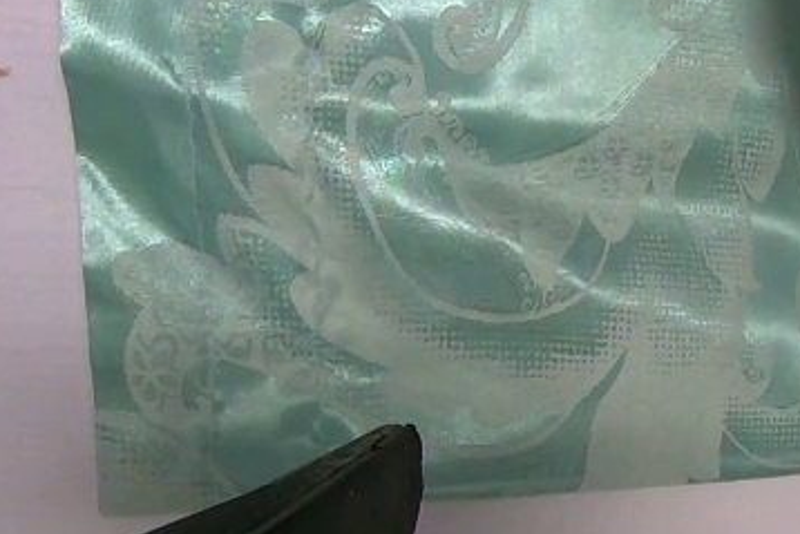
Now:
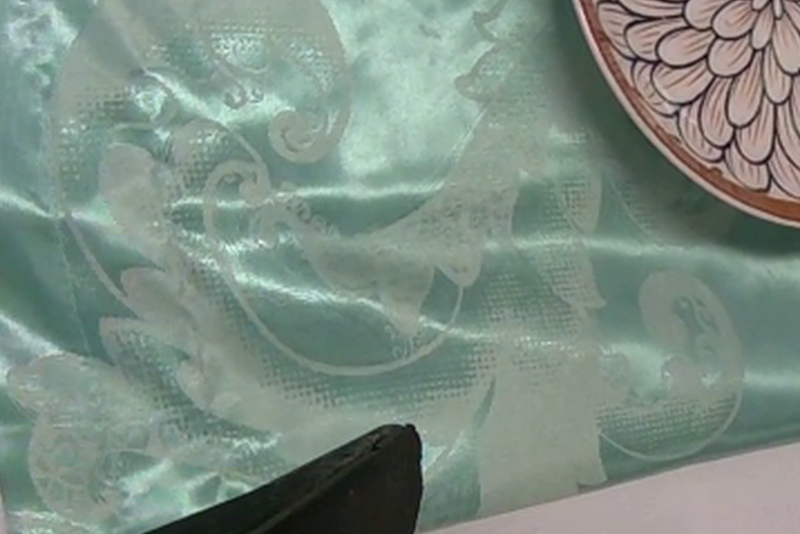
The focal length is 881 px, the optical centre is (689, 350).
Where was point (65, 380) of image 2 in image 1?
[174, 274]
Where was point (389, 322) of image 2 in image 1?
[526, 270]
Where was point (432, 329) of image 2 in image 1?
[570, 285]
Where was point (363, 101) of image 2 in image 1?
[542, 9]
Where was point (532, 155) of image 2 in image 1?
[716, 103]
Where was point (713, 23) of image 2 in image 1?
out of view
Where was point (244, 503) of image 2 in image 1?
on the gripper
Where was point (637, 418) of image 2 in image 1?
[765, 416]
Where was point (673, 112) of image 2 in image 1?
out of view
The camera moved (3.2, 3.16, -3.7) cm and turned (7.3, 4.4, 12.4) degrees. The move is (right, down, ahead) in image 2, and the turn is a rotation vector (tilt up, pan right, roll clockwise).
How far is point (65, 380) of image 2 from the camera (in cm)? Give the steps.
Match in image 1: (174, 274)
Lens distortion: too large to triangulate
Estimated depth ~ 26.0 cm
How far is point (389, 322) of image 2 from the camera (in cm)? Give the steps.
Match in image 1: (526, 270)
Lens distortion: small
With the camera's turn undone = (526, 270) rotated by (-7.3, -4.4, -12.4) degrees = (454, 426)
Shift in y = 426 - 322 = 104 px
Pixels from centre = 426 - 350 = 76 px
Depth = (focal length * move down - pixels from centre * move ahead) / shift = (881 * 3.16 - 76 * (-3.7)) / 104 = (2783.96 - (-281.2)) / 104 = 3065.16 / 104 = 29.5 cm
